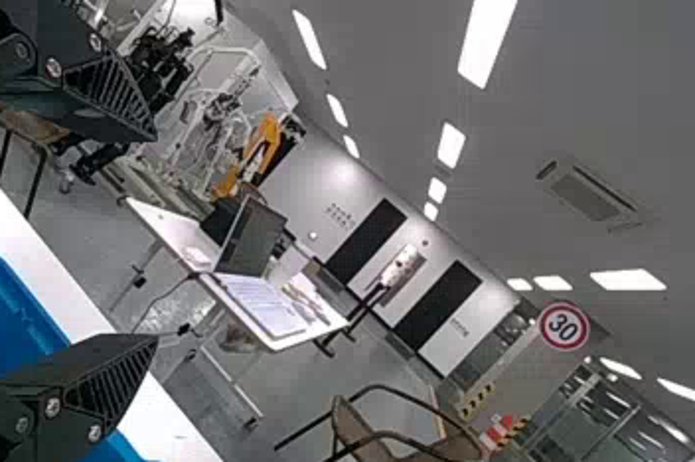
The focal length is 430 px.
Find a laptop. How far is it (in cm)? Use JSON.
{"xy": [259, 224], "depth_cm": 126.2}
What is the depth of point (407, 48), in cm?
404.7
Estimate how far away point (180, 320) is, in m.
2.669
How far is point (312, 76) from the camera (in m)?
6.802
